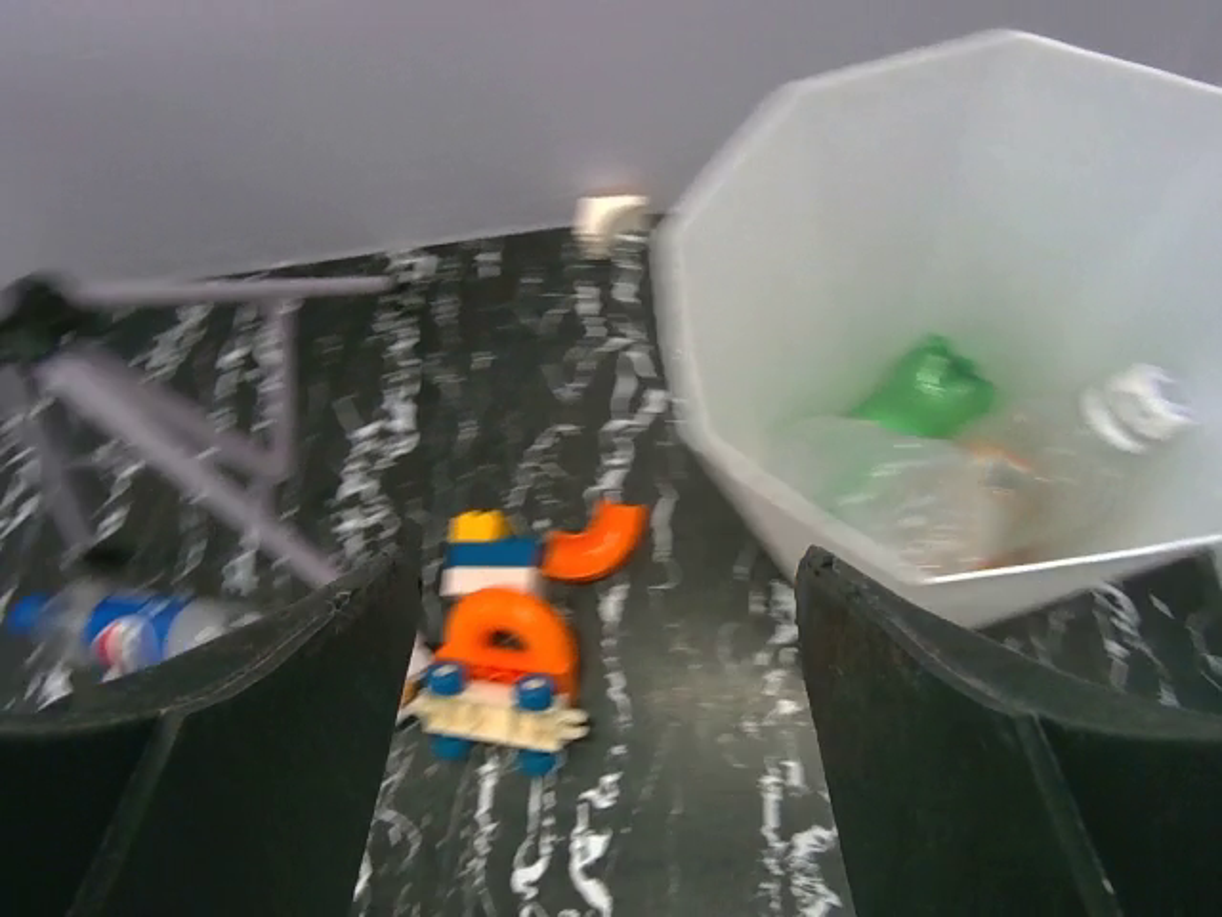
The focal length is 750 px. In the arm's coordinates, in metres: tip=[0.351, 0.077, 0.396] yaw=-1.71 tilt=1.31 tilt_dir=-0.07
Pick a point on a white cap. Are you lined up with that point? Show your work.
White cap: at (1127, 411)
Where the gripper would land, going straight down: (749, 740)
Error right in the picture ≈ 0.178 m
Error up in the picture ≈ 0.106 m
Picture right, in the arm's axes = (cos(yaw), sin(yaw)) = (cos(-1.71), sin(-1.71)) = (-0.139, -0.990)
Picture up, in the arm's axes = (-sin(yaw), cos(yaw)) = (0.990, -0.139)
Move = error right * picture right + error up * picture up = 0.178 * (-0.139, -0.990) + 0.106 * (0.990, -0.139) = (0.080, -0.191) m
Goal = tip + move = (0.351, 0.077) + (0.080, -0.191) = (0.431, -0.114) m
Distance to move = sqrt(0.080^2 + (-0.191)^2) = 0.207 m
Lined up (within 0.02 m)? 0.207 >= 0.02, so no
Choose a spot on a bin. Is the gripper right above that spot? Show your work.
Bin: at (841, 230)
Where the gripper would land, going straight down: (749, 740)
Error right in the picture ≈ 0.077 m
Error up in the picture ≈ 0.214 m
Picture right, in the arm's axes = (cos(yaw), sin(yaw)) = (cos(-1.71), sin(-1.71)) = (-0.139, -0.990)
Picture up, in the arm's axes = (-sin(yaw), cos(yaw)) = (0.990, -0.139)
Move = error right * picture right + error up * picture up = 0.077 * (-0.139, -0.990) + 0.214 * (0.990, -0.139) = (0.201, -0.106) m
Goal = tip + move = (0.351, 0.077) + (0.201, -0.106) = (0.552, -0.029) m
Distance to move = sqrt(0.201^2 + (-0.106)^2) = 0.227 m
Lined up (within 0.02 m)? 0.227 >= 0.02, so no
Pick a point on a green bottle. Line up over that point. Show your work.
Green bottle: at (927, 388)
Where the gripper would land, going straight down: (749, 740)
Error right in the picture ≈ 0.123 m
Error up in the picture ≈ 0.177 m
Picture right, in the arm's axes = (cos(yaw), sin(yaw)) = (cos(-1.71), sin(-1.71)) = (-0.139, -0.990)
Picture up, in the arm's axes = (-sin(yaw), cos(yaw)) = (0.990, -0.139)
Move = error right * picture right + error up * picture up = 0.123 * (-0.139, -0.990) + 0.177 * (0.990, -0.139) = (0.158, -0.146) m
Goal = tip + move = (0.351, 0.077) + (0.158, -0.146) = (0.509, -0.069) m
Distance to move = sqrt(0.158^2 + (-0.146)^2) = 0.215 m
Lined up already (within 0.02 m)? 0.215 >= 0.02, so no
